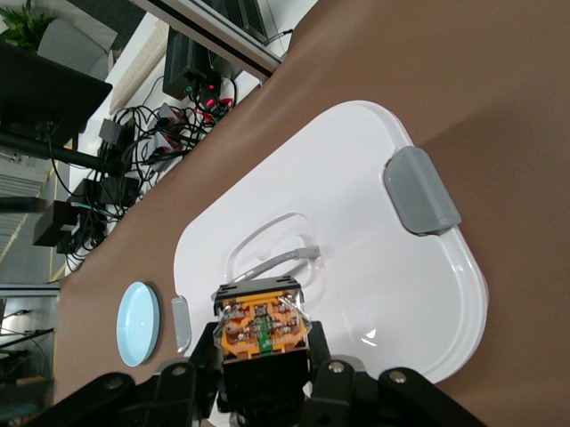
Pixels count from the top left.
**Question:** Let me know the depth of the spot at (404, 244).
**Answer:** 24.2 cm

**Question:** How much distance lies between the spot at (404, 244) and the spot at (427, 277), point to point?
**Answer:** 2.8 cm

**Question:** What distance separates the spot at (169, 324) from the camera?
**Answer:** 72.1 cm

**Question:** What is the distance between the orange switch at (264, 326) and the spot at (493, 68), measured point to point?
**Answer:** 38.7 cm

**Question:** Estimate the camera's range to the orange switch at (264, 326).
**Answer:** 13.4 cm

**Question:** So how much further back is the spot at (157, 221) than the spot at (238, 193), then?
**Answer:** 44.5 cm

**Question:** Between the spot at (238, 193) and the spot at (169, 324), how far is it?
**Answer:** 46.5 cm

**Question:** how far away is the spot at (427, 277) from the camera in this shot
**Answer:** 22.7 cm

